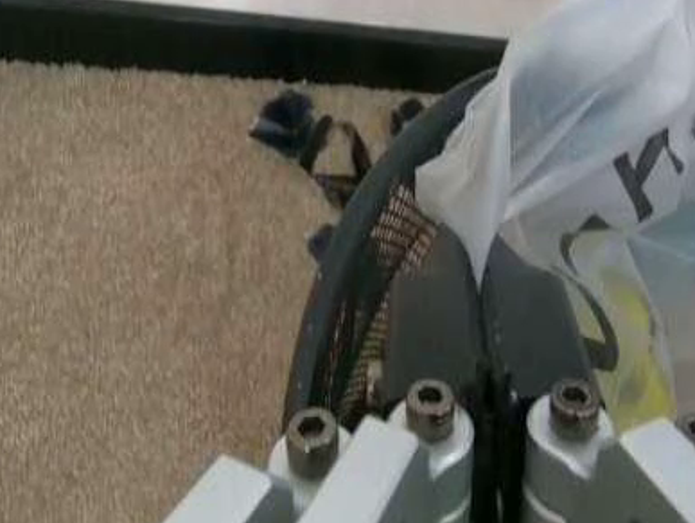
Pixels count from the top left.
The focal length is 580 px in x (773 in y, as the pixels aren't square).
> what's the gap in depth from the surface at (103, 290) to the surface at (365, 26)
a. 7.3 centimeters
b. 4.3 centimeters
a
